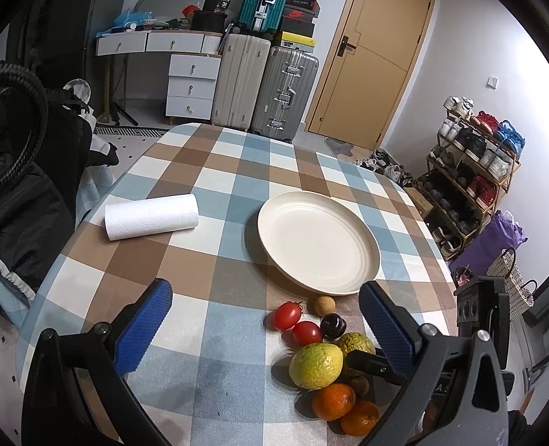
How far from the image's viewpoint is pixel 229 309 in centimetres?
23.1

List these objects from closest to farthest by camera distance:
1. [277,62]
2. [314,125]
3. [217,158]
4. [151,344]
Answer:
1. [151,344]
2. [217,158]
3. [277,62]
4. [314,125]

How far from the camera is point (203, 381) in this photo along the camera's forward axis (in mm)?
166

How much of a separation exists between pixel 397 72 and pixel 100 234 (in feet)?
8.542

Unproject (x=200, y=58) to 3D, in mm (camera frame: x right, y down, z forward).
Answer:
(-476, -1075, 1123)

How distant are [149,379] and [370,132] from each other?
2617mm

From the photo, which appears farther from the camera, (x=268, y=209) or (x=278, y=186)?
(x=278, y=186)

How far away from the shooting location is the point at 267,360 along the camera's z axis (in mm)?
200

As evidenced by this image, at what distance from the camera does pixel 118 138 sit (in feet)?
3.927

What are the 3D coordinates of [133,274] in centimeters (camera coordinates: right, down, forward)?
(-16.3, 6.2, 21.9)

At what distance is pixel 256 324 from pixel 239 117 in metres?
1.537

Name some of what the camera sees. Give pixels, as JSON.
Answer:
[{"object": "black bag", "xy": [217, 3]}]

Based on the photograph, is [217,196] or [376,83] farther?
[376,83]

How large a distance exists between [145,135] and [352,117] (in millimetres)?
1941

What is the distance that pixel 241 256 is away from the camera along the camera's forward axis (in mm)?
288

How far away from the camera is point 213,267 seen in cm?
26.4

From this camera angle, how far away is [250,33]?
1091 mm

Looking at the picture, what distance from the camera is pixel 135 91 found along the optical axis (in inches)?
58.81
